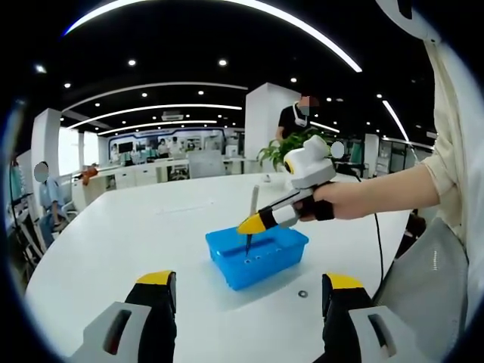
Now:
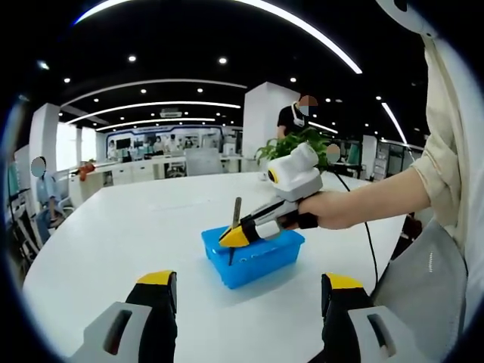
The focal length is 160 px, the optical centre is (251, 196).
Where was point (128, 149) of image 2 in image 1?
[131, 153]
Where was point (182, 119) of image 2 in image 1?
[184, 122]
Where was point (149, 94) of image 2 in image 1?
[150, 97]
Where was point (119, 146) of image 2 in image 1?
[121, 150]
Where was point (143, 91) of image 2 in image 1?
[144, 94]
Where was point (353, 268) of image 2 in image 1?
[357, 267]
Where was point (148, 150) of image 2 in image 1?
[151, 154]
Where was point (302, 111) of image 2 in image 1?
[303, 111]
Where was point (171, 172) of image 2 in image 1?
[174, 174]
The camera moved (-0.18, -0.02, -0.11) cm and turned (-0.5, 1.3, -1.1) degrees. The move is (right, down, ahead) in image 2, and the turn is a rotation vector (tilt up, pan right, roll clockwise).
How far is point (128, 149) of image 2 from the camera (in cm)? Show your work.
In image 1: (131, 153)
Lens distortion: too large to triangulate
Depth ≈ 387.7 cm
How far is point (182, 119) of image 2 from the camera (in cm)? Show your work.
In image 1: (184, 122)
Lens distortion: too large to triangulate
Depth ≈ 448.3 cm
